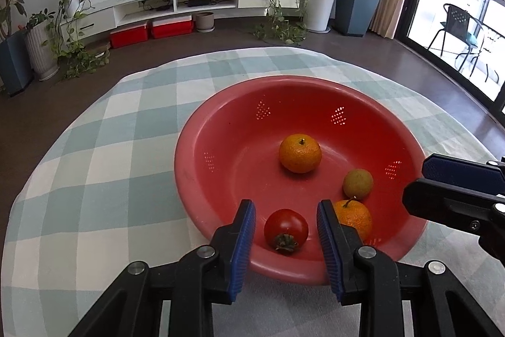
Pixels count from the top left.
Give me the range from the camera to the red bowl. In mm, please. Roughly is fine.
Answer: 200
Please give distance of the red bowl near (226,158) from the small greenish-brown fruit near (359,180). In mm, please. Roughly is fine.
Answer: 116
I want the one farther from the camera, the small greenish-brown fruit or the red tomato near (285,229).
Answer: small greenish-brown fruit
